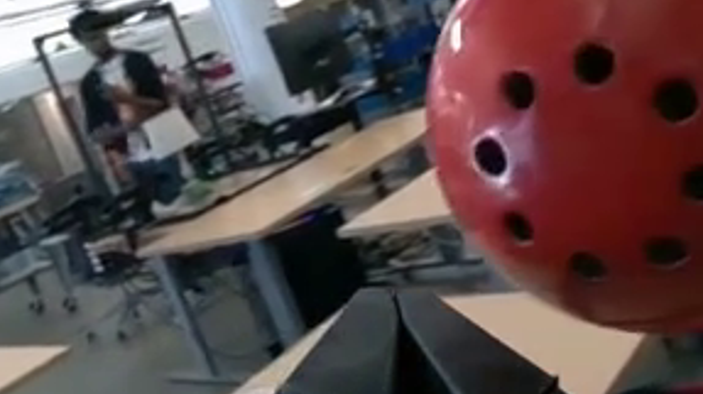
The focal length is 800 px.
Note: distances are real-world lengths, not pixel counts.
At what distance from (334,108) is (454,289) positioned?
1.498 m

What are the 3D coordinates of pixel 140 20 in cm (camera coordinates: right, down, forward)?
(-140.8, -117.9, 523.7)

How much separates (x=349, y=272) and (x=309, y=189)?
47.5 cm

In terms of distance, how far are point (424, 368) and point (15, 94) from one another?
6155 mm

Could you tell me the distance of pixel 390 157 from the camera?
3401mm

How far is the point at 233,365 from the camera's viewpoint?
12.592ft

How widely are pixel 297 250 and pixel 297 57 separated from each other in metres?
1.702

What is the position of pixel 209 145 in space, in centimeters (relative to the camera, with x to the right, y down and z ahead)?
(-72.8, -26.5, 403.8)

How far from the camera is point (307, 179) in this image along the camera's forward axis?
3539 millimetres

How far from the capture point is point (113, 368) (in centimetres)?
460.8

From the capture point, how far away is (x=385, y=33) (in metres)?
5.552

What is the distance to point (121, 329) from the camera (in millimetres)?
5215

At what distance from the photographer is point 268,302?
330.9cm

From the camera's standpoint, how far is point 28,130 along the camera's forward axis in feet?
18.819

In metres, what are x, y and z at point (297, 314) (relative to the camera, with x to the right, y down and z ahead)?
(-0.229, 0.491, 3.333)

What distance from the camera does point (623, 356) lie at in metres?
1.192
